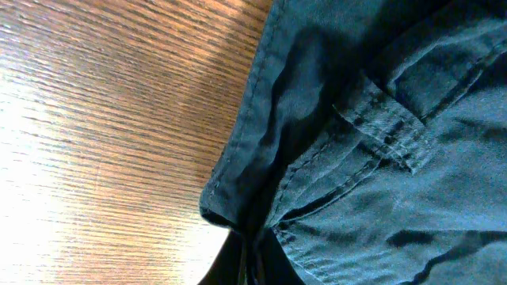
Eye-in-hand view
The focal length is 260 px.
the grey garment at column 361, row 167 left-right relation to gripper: Right
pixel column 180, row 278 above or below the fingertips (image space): Below
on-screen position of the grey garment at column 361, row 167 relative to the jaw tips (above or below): Above
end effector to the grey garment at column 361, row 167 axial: 0.9cm
